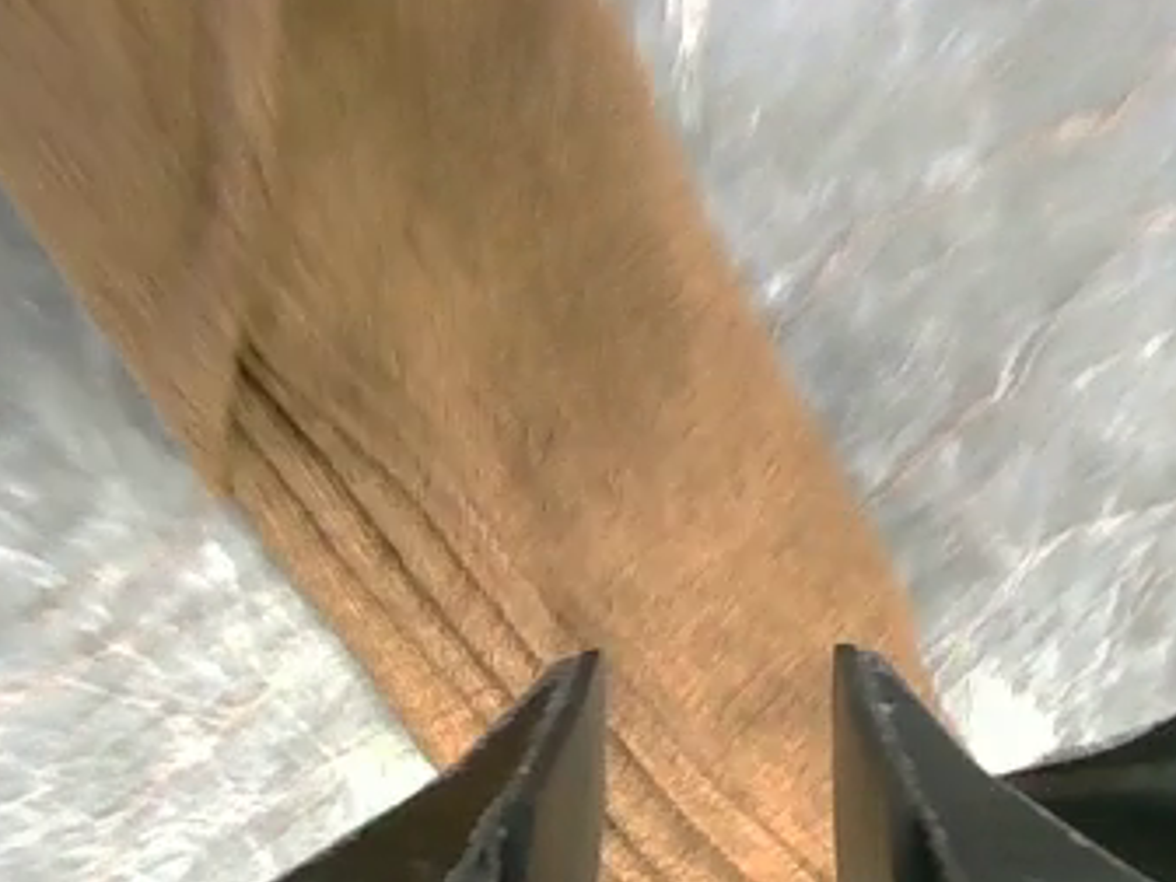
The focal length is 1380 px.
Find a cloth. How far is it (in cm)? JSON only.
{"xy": [257, 12], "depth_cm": 16.5}
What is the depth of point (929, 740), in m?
0.12
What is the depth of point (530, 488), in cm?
21.4
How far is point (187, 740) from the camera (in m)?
0.20
